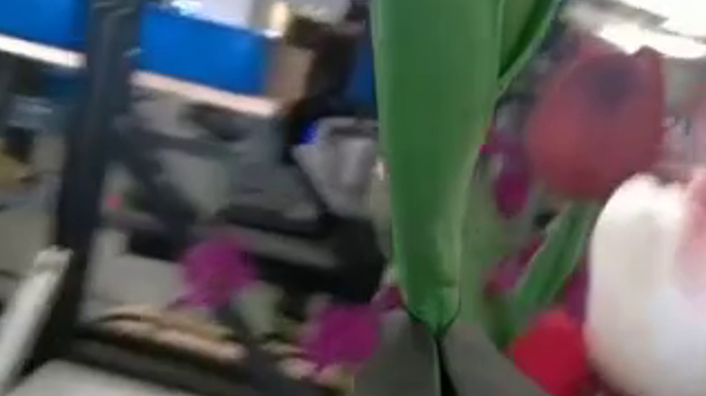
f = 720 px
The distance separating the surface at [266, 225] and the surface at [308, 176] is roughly 0.20 meters.
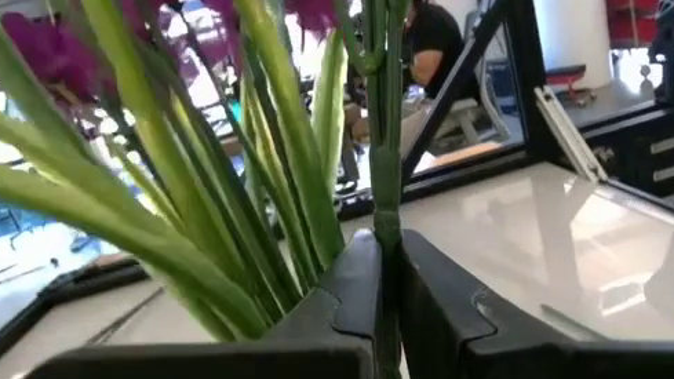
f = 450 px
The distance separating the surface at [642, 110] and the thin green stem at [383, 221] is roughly 0.72 meters.
